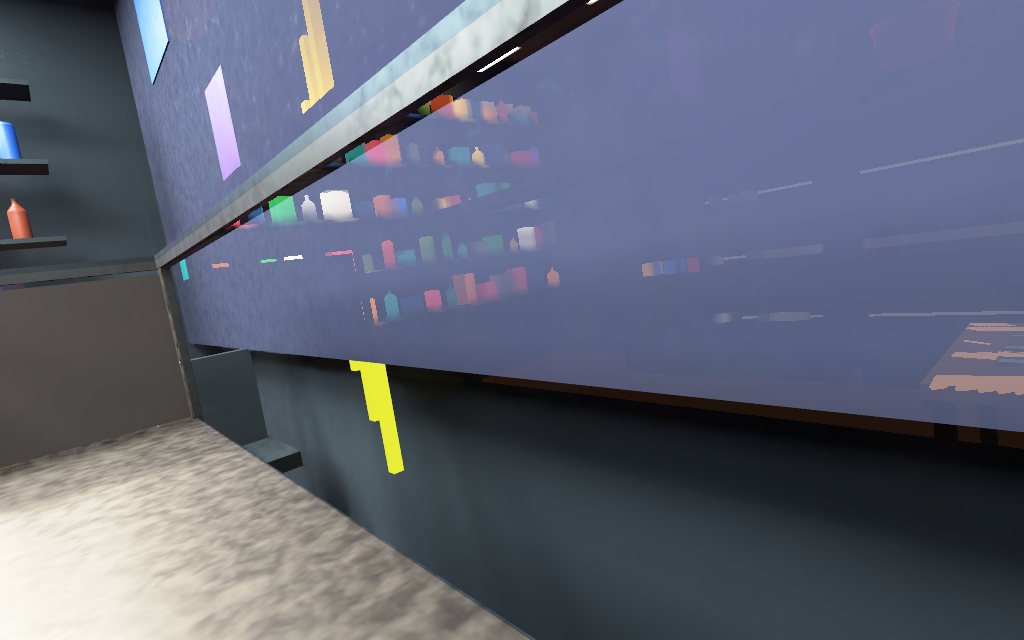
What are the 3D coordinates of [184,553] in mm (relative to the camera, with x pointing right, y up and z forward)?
(-573, -409, 897)

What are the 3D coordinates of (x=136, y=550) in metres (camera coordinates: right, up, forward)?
(-0.686, -0.421, 0.937)

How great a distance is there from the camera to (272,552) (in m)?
0.853

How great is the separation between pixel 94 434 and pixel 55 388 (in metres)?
0.199

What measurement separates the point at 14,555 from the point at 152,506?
8.84 inches

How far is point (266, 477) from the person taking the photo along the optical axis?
121.7cm

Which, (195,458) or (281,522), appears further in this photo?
(195,458)

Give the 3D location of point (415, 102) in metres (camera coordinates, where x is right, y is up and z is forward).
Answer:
(-0.098, 0.221, 0.521)

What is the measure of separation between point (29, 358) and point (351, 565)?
1.657 metres

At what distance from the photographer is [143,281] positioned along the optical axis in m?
1.904

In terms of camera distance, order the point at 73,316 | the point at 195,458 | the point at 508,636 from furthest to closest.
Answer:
the point at 73,316 → the point at 195,458 → the point at 508,636

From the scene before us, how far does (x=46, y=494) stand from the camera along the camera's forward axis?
133.9 centimetres

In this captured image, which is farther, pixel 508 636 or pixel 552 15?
pixel 508 636

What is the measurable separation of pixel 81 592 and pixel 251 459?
55.8 cm

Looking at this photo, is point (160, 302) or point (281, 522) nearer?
point (281, 522)

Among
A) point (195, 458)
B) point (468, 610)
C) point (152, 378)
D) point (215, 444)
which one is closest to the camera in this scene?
point (468, 610)

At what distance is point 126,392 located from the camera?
186.6cm

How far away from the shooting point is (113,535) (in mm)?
1018

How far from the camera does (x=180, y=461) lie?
1453 mm

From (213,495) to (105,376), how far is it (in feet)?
3.440

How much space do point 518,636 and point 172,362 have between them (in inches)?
75.26

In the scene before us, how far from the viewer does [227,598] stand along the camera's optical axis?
739 millimetres

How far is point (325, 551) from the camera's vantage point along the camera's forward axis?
2.724ft
